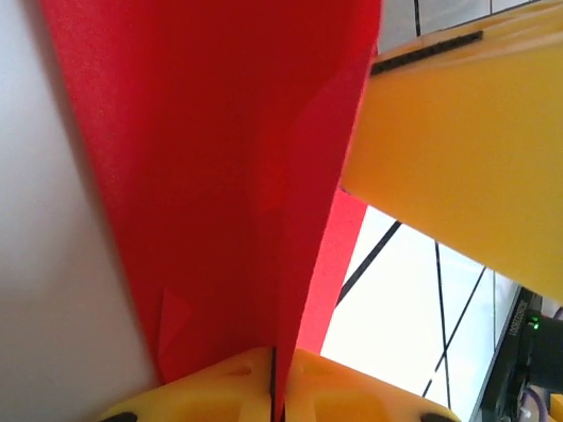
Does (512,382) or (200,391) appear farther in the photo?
(512,382)

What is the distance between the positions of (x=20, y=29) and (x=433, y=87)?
53mm

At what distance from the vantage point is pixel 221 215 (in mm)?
82

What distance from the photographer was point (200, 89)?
0.248 feet

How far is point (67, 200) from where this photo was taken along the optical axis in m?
0.061

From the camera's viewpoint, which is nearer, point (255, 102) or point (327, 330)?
point (255, 102)

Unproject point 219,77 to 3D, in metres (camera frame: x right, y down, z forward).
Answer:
(-0.011, -0.025, 0.078)

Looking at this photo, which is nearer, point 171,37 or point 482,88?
point 482,88

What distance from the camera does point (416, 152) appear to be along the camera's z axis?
52 millimetres

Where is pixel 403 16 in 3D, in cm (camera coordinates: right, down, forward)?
(4.1, -6.5, 14.2)

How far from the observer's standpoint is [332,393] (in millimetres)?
70

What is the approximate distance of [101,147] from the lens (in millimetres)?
65

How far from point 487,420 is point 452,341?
0.143m

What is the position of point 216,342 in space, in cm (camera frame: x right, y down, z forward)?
(-1.3, 2.7, 8.6)

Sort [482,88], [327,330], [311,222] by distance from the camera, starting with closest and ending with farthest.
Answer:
[482,88] < [311,222] < [327,330]

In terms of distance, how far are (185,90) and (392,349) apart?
13.3 cm

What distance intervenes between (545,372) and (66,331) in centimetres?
40.3

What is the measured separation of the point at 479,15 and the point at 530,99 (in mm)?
194

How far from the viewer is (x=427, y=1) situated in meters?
0.155

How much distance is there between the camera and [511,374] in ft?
1.154

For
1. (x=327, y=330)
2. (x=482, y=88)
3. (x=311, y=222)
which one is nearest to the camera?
(x=482, y=88)

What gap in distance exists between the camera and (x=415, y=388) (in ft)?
0.633

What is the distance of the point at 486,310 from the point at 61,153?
0.302 metres
